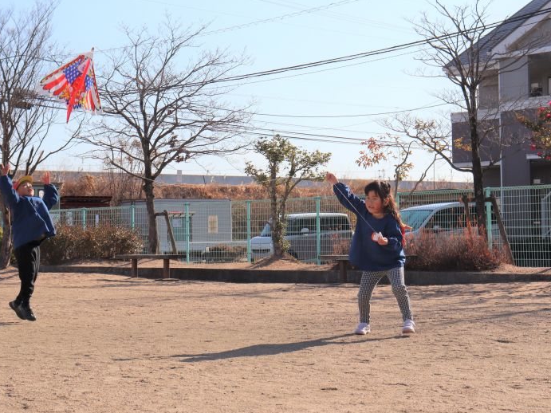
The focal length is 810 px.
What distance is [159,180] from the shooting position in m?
47.7

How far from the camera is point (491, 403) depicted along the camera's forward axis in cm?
474

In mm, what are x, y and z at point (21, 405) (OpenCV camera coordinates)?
(-1502, 1178, 4777)

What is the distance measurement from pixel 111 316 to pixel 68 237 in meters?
10.6

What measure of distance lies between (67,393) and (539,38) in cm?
1594

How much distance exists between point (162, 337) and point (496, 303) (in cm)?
460

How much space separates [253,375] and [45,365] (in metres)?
1.64

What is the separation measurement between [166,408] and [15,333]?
12.3 feet

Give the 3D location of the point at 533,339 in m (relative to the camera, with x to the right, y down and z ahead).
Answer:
(2.25, 1.16, 7.20)

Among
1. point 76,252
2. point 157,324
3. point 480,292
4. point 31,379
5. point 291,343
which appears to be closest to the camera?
point 31,379

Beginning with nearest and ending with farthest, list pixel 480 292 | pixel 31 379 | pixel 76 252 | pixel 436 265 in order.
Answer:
pixel 31 379 → pixel 480 292 → pixel 436 265 → pixel 76 252

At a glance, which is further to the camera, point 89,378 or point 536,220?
point 536,220

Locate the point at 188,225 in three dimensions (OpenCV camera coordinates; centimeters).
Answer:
(-207, 45, 1921)

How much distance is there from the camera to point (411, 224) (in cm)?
1646

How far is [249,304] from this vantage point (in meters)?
11.0

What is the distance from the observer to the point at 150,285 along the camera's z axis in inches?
586

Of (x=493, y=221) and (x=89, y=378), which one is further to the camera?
(x=493, y=221)

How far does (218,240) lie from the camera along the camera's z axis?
18.9m

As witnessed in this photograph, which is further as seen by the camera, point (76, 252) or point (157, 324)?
point (76, 252)

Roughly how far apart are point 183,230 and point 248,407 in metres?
15.3

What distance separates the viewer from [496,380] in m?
5.40

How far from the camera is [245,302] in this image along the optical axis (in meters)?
11.2

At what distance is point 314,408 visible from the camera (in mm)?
4669
